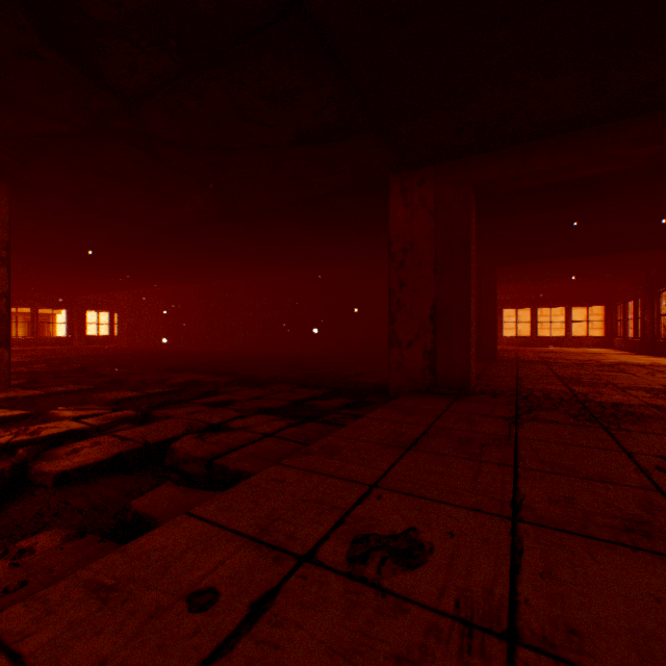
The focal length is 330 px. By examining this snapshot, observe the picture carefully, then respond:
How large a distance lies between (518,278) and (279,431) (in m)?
12.1

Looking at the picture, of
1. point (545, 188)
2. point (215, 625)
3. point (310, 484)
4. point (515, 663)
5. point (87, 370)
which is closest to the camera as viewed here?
point (515, 663)

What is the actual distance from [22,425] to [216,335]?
9.97 meters

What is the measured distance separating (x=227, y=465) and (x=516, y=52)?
3.36 m

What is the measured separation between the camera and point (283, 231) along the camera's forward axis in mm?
6445

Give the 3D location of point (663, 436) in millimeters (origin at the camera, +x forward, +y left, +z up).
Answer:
(2209, -2192, -687)

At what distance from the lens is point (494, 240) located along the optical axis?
23.3ft

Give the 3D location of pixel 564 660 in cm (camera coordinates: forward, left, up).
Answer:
(70, -49, -69)

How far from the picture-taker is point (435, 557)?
1.02 meters

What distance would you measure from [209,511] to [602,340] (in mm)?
18624

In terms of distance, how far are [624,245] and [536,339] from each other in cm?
1030

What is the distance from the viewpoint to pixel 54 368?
6633mm

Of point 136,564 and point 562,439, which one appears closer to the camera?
point 136,564

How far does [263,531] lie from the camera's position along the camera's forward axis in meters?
1.15

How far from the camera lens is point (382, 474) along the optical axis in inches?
63.9

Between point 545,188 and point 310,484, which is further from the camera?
point 545,188

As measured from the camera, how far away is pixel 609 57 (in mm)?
2373

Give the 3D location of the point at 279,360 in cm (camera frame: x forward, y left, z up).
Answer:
(830, 134, -69)

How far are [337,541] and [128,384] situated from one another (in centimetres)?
520

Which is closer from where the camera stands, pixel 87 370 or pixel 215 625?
pixel 215 625

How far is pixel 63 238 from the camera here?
705 centimetres

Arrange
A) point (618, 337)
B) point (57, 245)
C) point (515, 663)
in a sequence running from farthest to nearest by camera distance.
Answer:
1. point (618, 337)
2. point (57, 245)
3. point (515, 663)

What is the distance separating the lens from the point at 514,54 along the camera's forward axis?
2346 mm
